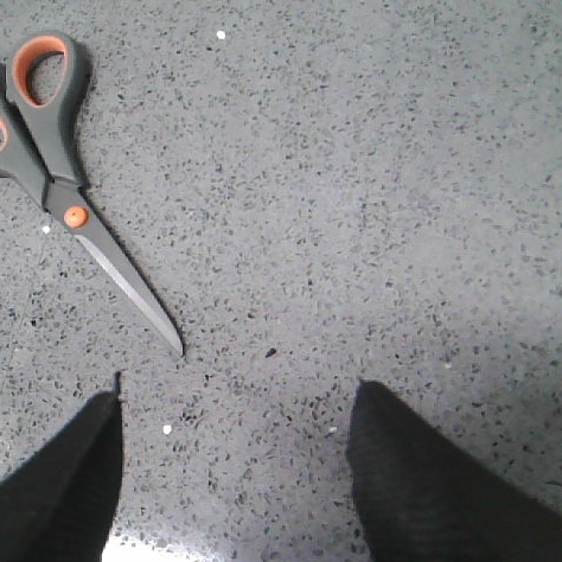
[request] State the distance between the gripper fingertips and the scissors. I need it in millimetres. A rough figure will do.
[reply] 206
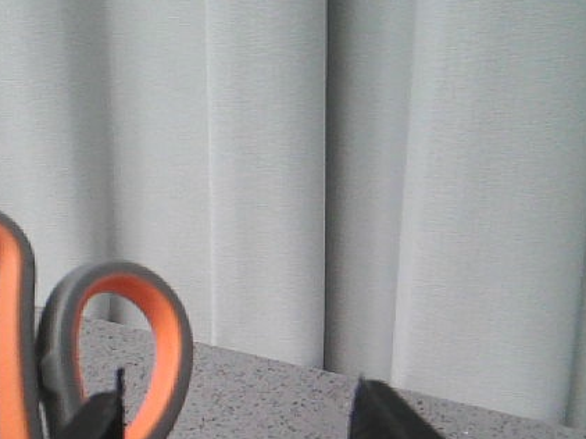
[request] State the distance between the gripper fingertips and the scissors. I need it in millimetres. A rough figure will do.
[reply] 48
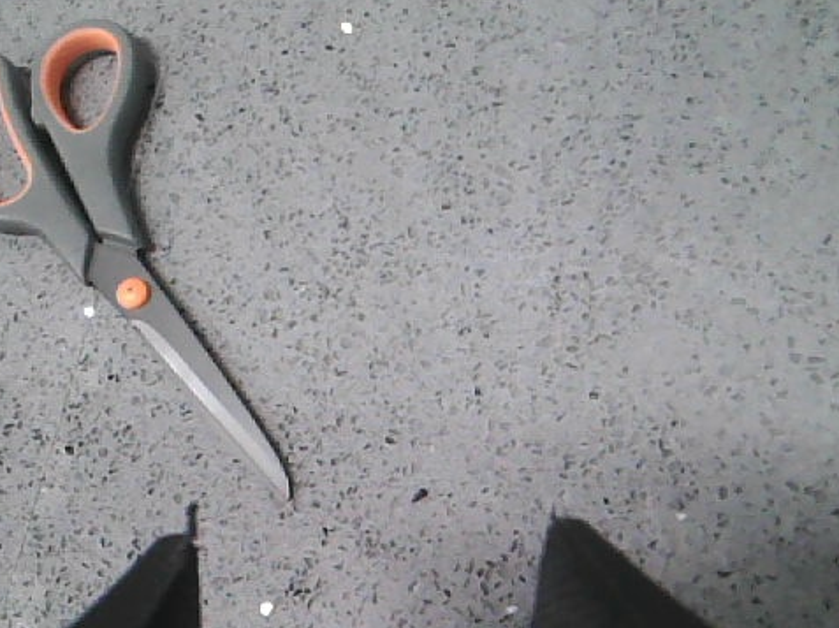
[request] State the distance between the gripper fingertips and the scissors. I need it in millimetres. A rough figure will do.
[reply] 209
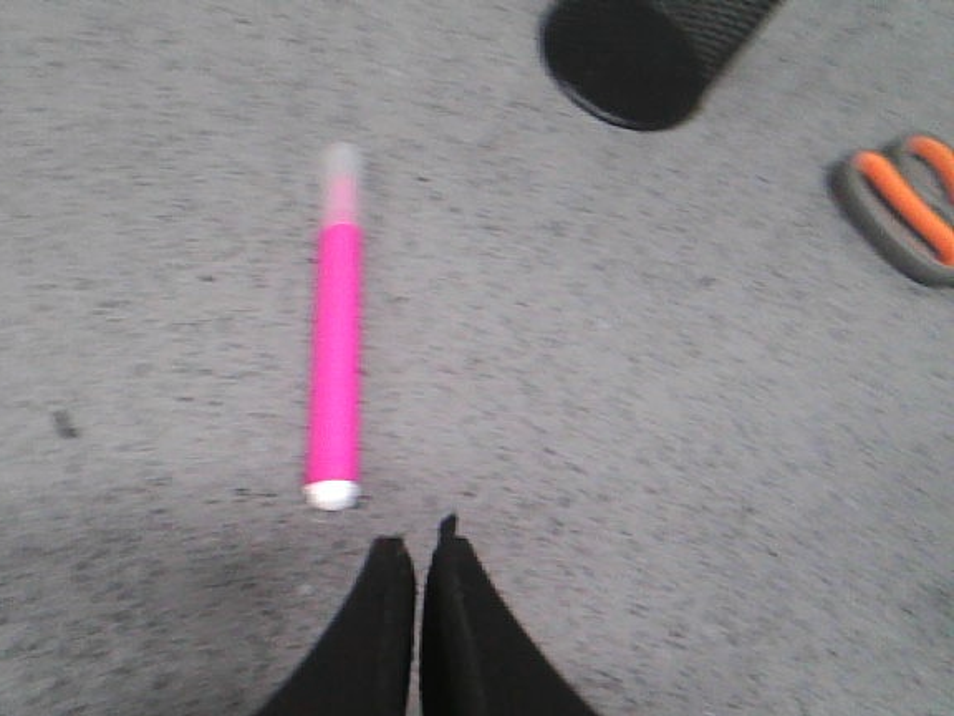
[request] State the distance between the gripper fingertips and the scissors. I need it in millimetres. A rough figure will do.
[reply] 346
